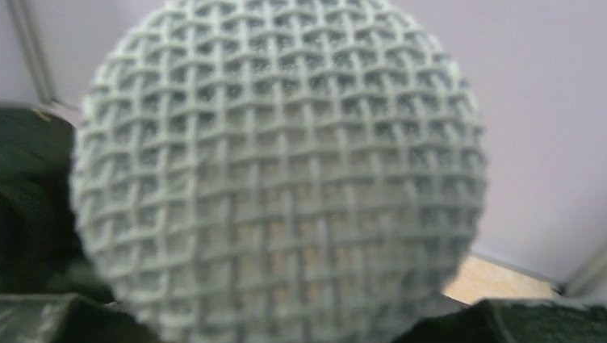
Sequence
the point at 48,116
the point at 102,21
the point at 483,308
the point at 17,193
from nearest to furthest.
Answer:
the point at 483,308 < the point at 17,193 < the point at 48,116 < the point at 102,21

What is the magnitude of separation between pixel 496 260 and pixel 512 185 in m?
0.166

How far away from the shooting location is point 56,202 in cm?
14.8

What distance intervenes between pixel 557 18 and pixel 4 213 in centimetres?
59.2

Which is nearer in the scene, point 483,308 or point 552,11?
point 483,308

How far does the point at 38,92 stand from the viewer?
0.820m

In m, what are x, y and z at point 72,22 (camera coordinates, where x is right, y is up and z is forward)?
(-0.474, 0.305, 0.717)

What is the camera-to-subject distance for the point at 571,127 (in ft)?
1.690

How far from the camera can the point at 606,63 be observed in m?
0.463

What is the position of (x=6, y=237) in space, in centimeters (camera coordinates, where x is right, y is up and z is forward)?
(-12.4, -2.8, 14.3)

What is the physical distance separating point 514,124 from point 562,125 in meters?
0.063

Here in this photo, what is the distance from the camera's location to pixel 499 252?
0.665 m

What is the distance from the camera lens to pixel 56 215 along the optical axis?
152 millimetres

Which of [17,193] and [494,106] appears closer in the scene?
[17,193]

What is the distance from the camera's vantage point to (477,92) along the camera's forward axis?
1.755 feet

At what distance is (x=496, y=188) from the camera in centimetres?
60.4

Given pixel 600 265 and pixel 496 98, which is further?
pixel 600 265

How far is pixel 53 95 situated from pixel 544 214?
1.080 m

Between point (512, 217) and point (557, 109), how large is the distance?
0.676ft

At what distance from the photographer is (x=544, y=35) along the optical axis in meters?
0.470

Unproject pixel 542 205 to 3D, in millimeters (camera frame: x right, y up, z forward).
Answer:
(410, -58, 590)

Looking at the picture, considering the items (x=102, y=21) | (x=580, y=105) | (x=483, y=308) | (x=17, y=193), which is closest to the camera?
(x=483, y=308)

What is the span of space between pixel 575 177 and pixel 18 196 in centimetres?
68.6
